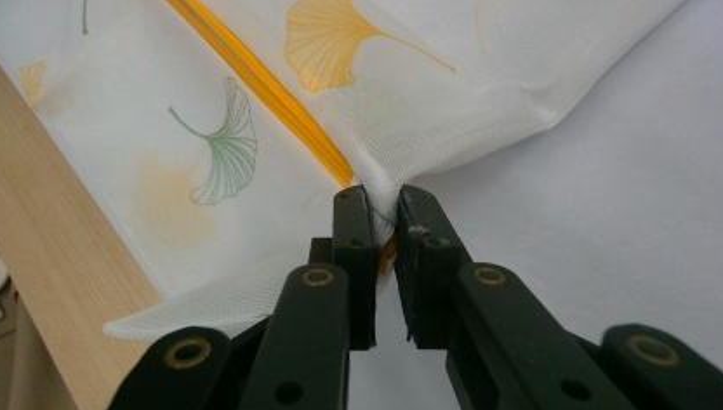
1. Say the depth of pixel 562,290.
12.1 centimeters.
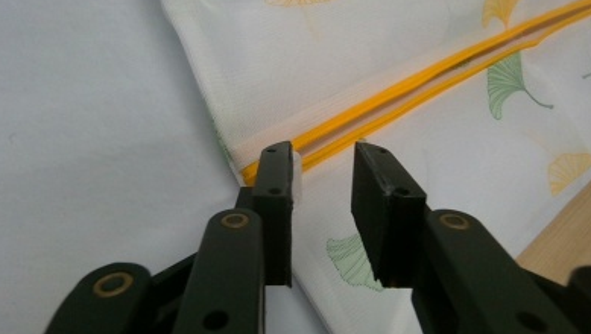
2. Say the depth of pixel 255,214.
7.5 centimeters.
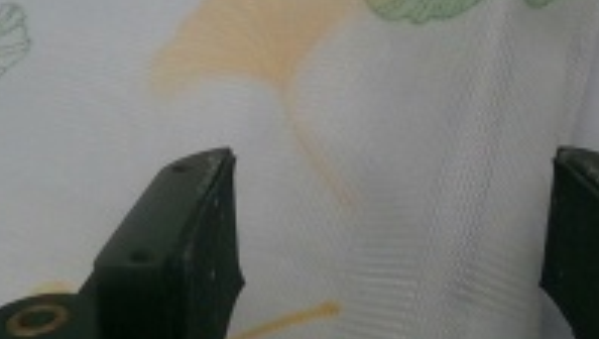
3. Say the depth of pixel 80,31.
15.4 centimeters.
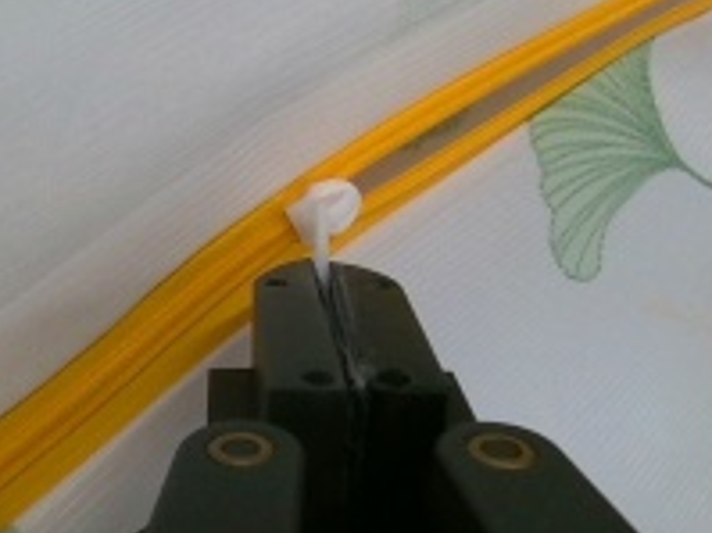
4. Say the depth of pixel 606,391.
17.0 centimeters.
